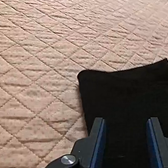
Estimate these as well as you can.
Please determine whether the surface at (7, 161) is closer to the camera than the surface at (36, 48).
Yes.
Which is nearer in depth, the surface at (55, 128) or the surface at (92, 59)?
The surface at (55, 128).
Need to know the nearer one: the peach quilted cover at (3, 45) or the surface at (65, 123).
The surface at (65, 123).
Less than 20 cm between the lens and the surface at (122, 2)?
No.
